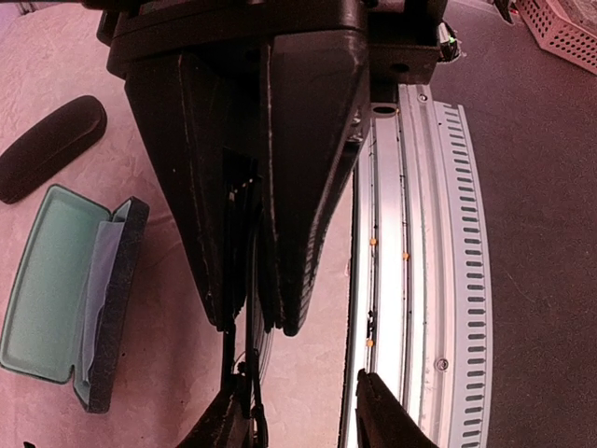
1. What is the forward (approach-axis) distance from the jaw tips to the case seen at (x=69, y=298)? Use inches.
4.7 inches.
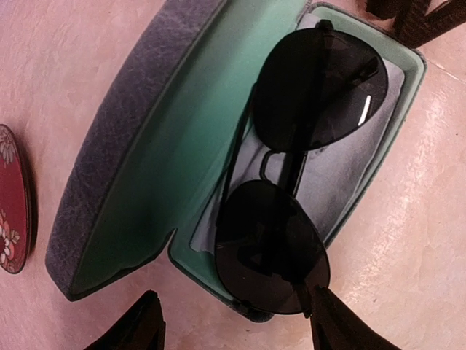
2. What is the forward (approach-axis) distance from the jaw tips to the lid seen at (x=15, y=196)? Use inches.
4.1 inches.
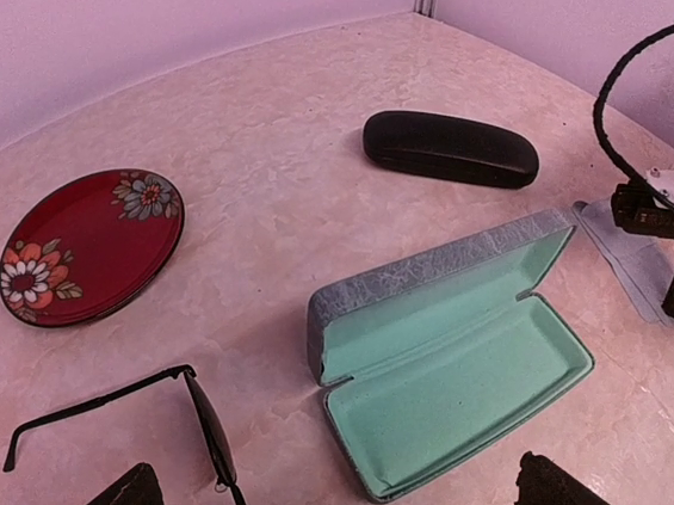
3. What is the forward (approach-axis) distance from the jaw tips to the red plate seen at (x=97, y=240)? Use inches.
8.3 inches.
